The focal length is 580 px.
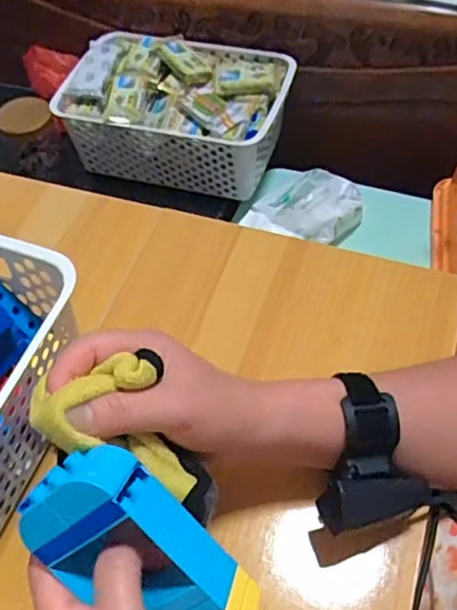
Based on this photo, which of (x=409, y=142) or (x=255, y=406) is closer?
(x=255, y=406)

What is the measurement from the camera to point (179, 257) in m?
0.561

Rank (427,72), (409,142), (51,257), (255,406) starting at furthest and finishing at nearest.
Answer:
(409,142), (427,72), (51,257), (255,406)

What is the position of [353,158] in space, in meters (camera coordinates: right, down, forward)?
(0.223, -0.255, 1.062)

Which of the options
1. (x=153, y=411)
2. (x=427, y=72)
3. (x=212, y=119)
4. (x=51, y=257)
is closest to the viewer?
(x=153, y=411)

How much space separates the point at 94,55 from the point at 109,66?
4.3 cm

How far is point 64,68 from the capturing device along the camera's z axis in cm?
99.1

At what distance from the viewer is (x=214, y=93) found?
2.747 feet

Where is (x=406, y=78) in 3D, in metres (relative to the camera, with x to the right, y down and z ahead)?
(0.266, -0.332, 0.902)

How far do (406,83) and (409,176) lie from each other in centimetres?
20.2

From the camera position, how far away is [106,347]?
0.320 m

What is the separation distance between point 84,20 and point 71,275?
2.402ft

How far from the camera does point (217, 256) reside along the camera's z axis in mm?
552

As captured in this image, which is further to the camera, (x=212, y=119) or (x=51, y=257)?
(x=212, y=119)

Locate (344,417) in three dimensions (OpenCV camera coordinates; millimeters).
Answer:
(73, 72, 354)

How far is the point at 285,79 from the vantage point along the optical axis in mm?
858

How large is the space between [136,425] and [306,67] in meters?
0.771

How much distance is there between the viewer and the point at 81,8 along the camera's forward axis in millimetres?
961

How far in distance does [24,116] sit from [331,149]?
51.0cm

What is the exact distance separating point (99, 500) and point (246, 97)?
69.9 cm

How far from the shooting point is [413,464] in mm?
375

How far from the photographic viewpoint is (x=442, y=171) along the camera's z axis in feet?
3.469

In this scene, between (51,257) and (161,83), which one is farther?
(161,83)
